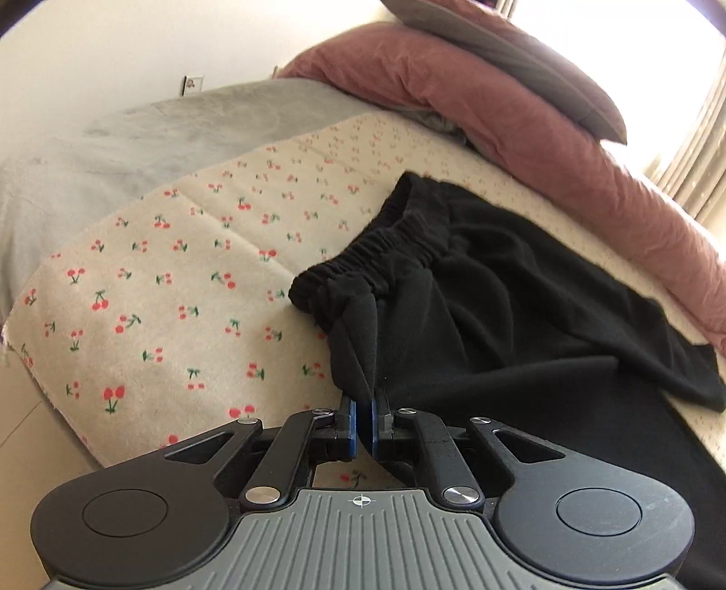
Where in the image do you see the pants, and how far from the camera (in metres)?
[522, 318], 0.272 metres

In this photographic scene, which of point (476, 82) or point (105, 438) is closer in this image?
point (105, 438)

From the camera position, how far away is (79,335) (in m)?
0.153

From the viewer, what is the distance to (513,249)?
0.296 metres

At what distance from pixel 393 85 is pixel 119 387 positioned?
0.686m

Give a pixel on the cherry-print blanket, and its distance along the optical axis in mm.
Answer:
[182,272], 210 mm

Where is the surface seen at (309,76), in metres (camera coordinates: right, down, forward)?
(-0.120, -0.528, 0.612)

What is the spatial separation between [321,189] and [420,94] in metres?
0.411

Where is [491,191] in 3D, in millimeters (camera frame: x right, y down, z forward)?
(206, -199, 494)

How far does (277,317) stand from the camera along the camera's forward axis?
0.718 ft

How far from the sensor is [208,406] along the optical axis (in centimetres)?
16.2

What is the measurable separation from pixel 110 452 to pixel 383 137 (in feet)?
1.766

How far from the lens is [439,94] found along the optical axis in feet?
1.798

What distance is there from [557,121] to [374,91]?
381mm

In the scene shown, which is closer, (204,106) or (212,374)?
(212,374)

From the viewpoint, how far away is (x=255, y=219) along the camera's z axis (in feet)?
0.891

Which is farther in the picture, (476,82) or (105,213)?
(476,82)

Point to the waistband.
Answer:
(386,248)

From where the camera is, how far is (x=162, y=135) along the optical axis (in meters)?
0.306

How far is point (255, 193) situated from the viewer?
294mm
